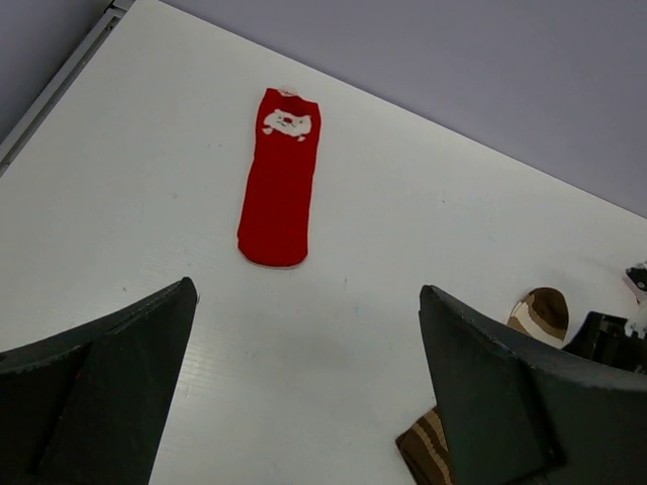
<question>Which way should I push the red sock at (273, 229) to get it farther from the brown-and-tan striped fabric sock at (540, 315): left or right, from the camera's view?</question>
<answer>Left.</answer>
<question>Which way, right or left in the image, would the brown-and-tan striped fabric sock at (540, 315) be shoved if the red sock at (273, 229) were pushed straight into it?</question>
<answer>Right.</answer>
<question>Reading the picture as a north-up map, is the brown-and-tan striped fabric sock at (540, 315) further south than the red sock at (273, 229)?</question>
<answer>Yes.</answer>
